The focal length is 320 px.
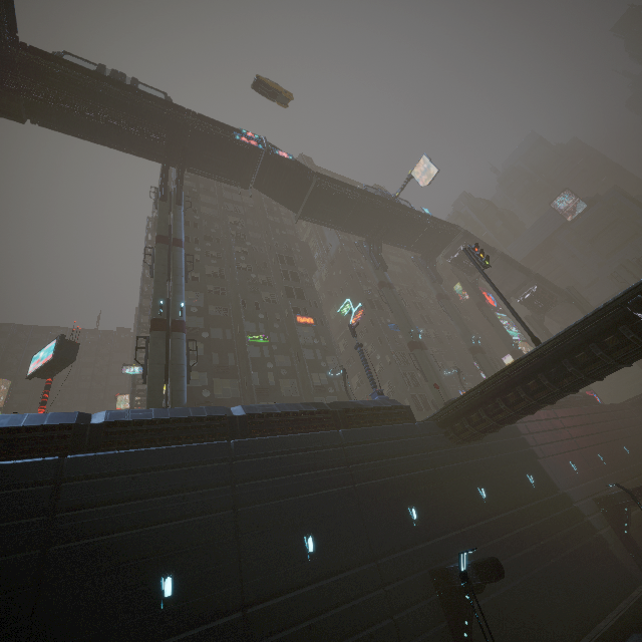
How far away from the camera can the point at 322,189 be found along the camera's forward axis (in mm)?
35281

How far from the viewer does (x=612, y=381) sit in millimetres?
69250

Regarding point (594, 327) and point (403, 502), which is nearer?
point (594, 327)

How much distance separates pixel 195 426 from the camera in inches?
591

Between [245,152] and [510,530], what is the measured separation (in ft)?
124

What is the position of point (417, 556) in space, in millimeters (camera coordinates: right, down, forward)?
(4592, 11158, 15227)

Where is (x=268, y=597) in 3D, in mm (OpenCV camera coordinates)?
(-1976, 10372, 12047)

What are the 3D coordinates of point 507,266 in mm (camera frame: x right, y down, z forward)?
(28821, -8468, 49719)

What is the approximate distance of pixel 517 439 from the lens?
24.5 metres

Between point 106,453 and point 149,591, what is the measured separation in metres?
4.87

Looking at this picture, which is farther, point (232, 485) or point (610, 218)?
point (610, 218)

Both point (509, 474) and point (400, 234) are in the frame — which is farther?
point (400, 234)

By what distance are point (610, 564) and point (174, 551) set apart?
27.2m

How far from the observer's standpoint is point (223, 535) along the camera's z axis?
12.3 meters

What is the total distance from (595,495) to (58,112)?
53216 millimetres

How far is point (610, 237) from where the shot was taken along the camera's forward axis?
6181 cm

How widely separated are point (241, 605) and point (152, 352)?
14.2m

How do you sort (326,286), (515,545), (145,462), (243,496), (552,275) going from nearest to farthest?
(145,462)
(243,496)
(515,545)
(326,286)
(552,275)

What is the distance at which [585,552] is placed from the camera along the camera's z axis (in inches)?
802

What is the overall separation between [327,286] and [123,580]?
159ft

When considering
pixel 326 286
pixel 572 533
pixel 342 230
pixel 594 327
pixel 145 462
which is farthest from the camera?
pixel 326 286

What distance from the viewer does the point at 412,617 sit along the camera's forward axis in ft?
44.2

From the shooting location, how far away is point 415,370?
4000 centimetres
